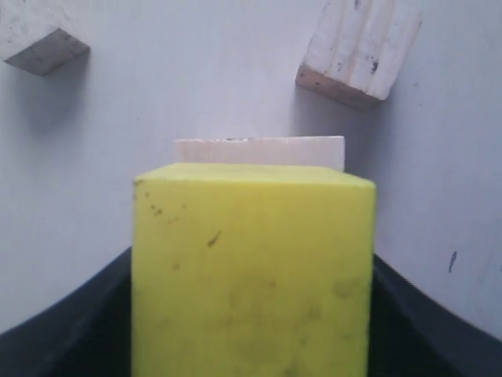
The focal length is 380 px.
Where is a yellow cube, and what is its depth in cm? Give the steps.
Position in the image: (251, 267)
Edges: (132, 270), (371, 270)
Apparent span = 371 - 132 = 239 px
Actual span ~ 5.5 cm
Distance = focal length * actual span / apparent span = 380 * 5.5 / 239 = 8.7 cm
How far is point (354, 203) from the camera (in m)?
0.088
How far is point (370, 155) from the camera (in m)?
0.252
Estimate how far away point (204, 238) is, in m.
0.087
